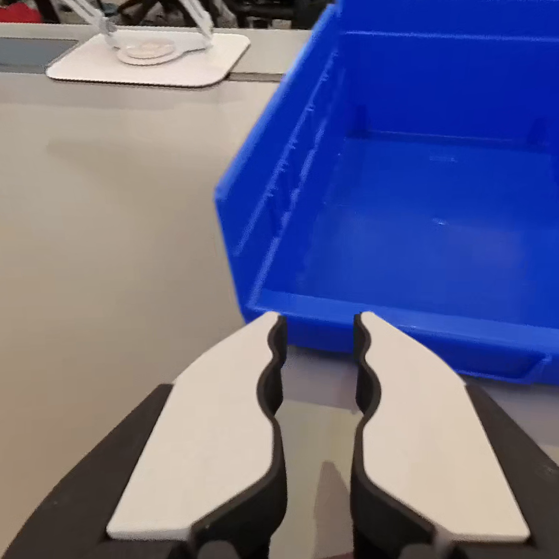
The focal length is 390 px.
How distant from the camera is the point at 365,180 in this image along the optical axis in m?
0.343

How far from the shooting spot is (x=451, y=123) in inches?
14.67

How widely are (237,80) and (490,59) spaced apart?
0.292m

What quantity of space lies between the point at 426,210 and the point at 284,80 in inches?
5.68

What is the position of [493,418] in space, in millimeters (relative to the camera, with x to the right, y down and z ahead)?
(47, 31, 75)

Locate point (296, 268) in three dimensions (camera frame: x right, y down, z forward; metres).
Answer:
(0.014, -0.004, 0.259)

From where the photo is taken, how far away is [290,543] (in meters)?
0.151

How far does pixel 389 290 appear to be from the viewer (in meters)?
0.251

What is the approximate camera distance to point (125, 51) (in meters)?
0.580

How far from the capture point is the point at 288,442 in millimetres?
186

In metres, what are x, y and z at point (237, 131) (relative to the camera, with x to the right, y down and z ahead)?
(-0.036, -0.141, 0.428)

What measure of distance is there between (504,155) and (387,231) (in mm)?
153

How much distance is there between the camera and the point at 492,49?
1.082 ft

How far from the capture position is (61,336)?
255mm

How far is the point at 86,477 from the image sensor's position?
0.070m
